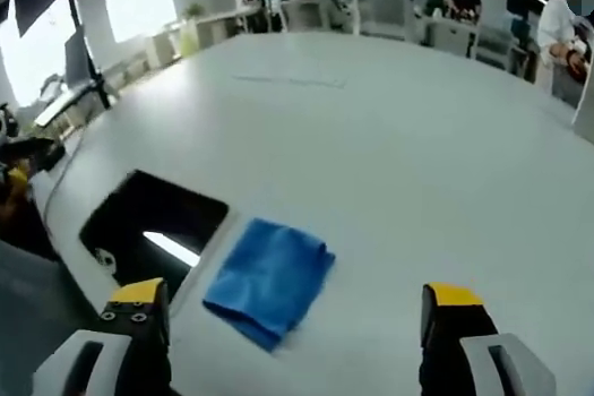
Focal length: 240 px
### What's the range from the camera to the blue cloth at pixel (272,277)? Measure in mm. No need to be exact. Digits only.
198

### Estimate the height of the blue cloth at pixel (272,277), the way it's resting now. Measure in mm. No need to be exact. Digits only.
24

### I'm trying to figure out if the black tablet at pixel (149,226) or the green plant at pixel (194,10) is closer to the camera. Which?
black tablet

